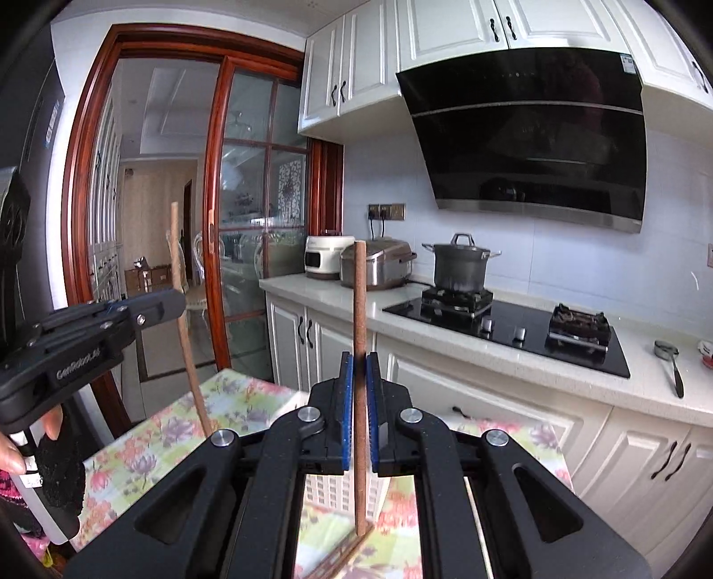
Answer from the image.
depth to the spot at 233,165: 4.2 feet
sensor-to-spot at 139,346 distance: 7.1 feet
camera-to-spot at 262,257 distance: 5.1 feet
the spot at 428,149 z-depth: 3.2 feet
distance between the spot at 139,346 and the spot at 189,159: 12.1 feet
